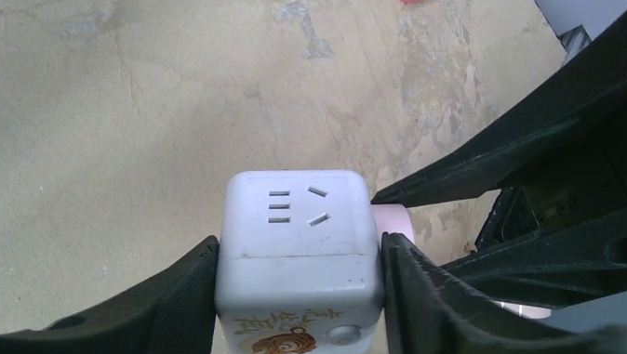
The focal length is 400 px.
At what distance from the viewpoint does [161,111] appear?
272mm

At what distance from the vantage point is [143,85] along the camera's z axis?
0.269 m

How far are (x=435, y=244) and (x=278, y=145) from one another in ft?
0.589

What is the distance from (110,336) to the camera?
6.8cm

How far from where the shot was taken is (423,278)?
10.5cm

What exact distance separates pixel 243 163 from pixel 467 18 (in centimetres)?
33.2

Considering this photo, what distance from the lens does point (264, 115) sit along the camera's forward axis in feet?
1.013

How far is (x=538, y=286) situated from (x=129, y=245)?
0.738 ft

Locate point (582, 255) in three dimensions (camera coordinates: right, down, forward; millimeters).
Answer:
(86, 25, 123)

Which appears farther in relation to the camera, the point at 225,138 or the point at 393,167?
the point at 393,167

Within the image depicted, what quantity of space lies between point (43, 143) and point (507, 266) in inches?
9.89

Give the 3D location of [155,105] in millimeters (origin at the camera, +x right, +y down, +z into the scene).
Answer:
(-105, -48, 271)

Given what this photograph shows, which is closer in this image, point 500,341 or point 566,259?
point 500,341

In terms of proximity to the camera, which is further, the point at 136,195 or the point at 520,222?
the point at 520,222

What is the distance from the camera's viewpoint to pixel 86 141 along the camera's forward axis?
248 mm

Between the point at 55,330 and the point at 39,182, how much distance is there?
19.8 centimetres

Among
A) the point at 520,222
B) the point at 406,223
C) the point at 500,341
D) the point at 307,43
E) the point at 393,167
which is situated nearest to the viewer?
the point at 500,341

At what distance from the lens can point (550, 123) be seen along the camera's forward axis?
0.138m

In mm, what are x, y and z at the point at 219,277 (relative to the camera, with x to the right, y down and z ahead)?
(-30, 32, 130)

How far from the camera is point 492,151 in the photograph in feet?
0.491

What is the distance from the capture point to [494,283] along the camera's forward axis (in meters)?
0.158

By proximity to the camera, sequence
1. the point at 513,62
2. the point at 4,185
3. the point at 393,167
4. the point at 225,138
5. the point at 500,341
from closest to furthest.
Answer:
the point at 500,341
the point at 4,185
the point at 225,138
the point at 393,167
the point at 513,62

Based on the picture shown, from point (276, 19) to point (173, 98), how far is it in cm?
11.2
